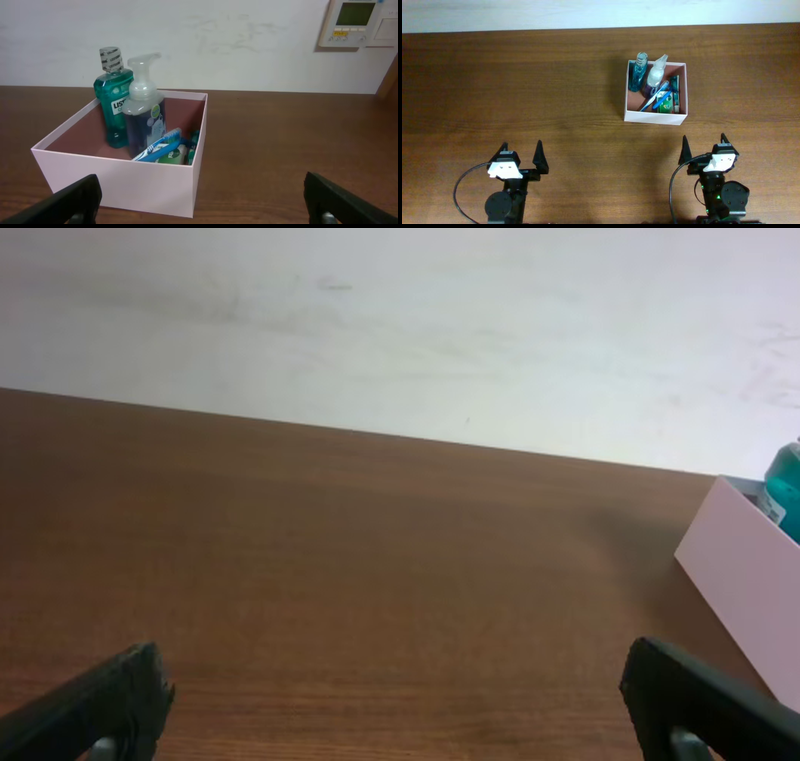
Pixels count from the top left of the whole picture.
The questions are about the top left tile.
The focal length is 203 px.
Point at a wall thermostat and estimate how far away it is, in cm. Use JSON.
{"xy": [357, 24], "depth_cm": 51.8}
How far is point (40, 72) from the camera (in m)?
0.618
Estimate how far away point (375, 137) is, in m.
0.421
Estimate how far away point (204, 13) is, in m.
0.535
